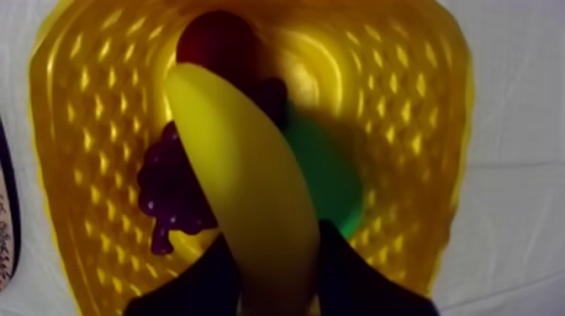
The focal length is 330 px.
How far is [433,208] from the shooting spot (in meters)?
0.149

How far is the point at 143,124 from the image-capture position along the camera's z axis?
0.611 feet

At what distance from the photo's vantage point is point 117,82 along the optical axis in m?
0.155

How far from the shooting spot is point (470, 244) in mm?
272

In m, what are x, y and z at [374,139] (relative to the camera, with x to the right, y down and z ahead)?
(0.051, -0.012, 0.198)

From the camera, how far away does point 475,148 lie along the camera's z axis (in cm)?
24.3

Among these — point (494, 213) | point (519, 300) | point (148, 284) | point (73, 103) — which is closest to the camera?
point (73, 103)

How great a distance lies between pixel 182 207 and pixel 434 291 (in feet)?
0.825

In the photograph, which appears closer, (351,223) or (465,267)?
(351,223)

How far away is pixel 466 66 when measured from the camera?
0.379 feet

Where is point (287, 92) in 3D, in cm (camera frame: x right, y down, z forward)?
(-0.2, -4.5, 21.2)

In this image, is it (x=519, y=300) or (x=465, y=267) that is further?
(x=519, y=300)

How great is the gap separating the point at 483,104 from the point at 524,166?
8.8cm

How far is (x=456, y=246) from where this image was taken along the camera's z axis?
27.0cm

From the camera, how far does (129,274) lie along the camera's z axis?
0.574ft

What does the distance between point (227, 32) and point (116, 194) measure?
0.356 ft

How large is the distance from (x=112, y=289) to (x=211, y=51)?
0.144 meters
